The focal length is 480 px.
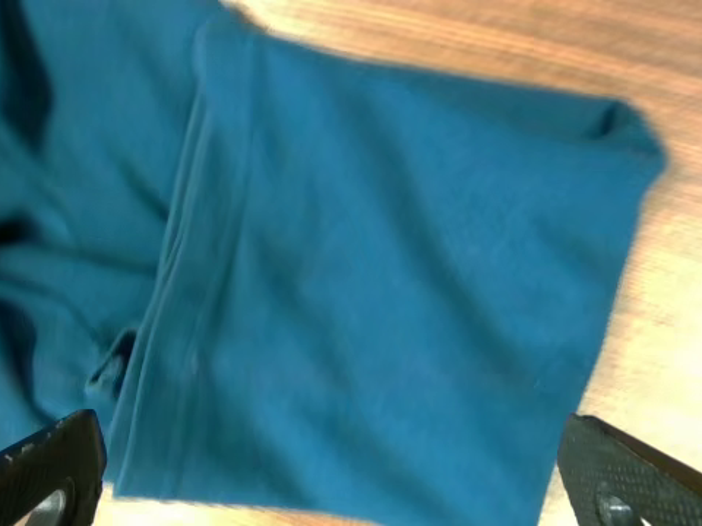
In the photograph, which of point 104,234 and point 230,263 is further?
point 104,234

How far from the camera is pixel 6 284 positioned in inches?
9.06

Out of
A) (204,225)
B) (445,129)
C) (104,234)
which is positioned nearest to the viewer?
(445,129)

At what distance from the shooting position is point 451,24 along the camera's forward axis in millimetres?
204

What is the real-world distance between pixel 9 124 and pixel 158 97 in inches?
2.84

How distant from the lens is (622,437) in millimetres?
81

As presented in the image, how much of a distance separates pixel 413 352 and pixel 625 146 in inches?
4.54

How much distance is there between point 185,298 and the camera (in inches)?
8.10

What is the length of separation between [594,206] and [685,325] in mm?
78

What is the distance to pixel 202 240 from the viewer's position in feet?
0.68

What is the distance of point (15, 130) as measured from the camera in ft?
0.71

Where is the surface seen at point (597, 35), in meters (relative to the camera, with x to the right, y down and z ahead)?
(0.101, -0.093, 0.194)

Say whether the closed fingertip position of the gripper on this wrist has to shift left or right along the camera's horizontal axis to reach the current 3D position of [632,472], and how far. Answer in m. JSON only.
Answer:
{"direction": "right", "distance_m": 0.046}

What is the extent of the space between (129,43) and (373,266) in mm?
149

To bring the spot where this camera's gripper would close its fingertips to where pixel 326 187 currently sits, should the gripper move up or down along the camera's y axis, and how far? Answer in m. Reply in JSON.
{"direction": "up", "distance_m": 0.066}

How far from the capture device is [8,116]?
8.41 inches

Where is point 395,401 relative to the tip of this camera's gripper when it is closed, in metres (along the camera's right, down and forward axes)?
(0.021, 0.025, 0.112)

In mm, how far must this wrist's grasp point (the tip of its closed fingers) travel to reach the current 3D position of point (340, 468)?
131

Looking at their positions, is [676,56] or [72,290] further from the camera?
[72,290]

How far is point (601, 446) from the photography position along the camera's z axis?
0.271 ft

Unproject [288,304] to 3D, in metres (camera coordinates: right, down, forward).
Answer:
(-0.027, 0.018, 0.208)

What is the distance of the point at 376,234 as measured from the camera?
0.20 metres

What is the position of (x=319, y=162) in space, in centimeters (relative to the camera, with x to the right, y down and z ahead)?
(-1.3, -4.2, 19.9)

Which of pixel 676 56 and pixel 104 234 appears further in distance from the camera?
pixel 104 234

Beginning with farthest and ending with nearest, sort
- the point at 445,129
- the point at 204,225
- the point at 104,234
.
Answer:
the point at 104,234
the point at 204,225
the point at 445,129

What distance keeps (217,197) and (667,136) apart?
0.627 ft

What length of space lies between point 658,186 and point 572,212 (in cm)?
5.0
